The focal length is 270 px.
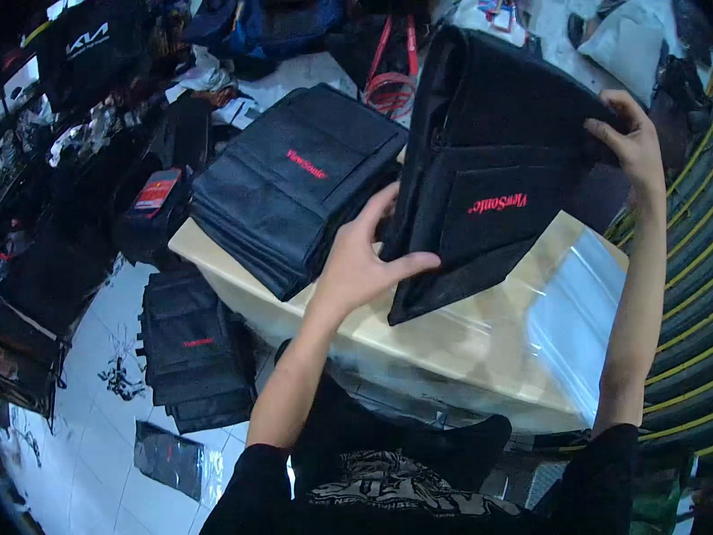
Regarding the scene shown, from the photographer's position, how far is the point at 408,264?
0.808ft

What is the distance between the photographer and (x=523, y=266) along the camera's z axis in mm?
507

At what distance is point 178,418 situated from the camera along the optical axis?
0.566 metres

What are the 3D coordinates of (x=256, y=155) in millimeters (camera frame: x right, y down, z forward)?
(-182, -204, 445)

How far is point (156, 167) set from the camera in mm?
1104

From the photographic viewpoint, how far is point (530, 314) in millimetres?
433

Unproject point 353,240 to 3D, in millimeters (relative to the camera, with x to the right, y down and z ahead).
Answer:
(-3, -25, 256)

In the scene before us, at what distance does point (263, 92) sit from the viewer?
1263 mm

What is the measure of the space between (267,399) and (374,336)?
0.192 meters

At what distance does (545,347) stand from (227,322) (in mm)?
772

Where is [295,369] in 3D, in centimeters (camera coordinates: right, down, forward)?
(-6.6, 10.8, 27.5)

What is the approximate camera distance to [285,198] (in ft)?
1.383

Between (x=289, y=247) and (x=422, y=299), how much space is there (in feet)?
0.685

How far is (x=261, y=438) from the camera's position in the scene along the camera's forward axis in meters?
0.272

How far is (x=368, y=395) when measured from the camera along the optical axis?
1.015 m
